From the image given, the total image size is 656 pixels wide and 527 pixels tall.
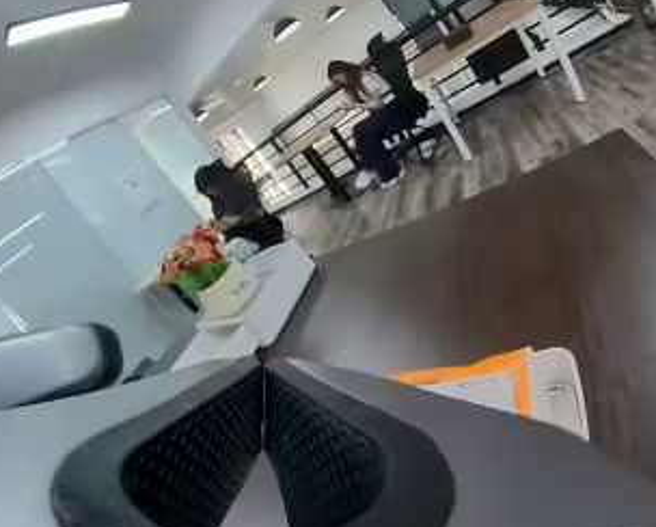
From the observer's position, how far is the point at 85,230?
251.9 centimetres

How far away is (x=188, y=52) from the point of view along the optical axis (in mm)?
3301

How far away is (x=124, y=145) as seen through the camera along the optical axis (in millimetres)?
2974

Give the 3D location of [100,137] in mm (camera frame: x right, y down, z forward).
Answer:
(-2427, -1296, 2763)

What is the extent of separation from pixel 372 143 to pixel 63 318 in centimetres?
305.3

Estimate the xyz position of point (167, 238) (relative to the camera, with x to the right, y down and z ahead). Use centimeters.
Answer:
(-170.1, -22.4, 319.1)

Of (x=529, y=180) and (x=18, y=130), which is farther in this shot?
(x=18, y=130)

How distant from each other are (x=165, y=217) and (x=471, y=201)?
333.5 cm

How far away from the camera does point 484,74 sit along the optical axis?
3.146m

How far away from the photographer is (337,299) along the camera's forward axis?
63.4 centimetres

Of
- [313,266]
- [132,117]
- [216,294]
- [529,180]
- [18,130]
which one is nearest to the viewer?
[529,180]

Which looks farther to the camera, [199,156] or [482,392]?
[199,156]

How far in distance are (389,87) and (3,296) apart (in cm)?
371.7

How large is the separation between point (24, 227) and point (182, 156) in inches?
79.03

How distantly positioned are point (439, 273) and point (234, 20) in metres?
3.793

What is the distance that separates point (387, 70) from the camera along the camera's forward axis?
2.498 meters

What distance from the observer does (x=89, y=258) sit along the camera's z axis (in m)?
2.511

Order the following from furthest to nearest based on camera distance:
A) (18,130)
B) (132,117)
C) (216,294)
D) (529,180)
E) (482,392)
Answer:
(132,117)
(18,130)
(216,294)
(529,180)
(482,392)

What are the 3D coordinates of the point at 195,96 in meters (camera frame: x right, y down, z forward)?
(-1.779, -2.269, 3.796)

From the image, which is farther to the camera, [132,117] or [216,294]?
[132,117]

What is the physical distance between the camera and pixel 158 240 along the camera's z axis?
310.4 cm

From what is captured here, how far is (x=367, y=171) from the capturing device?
2.905 m

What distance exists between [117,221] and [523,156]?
11.297 ft
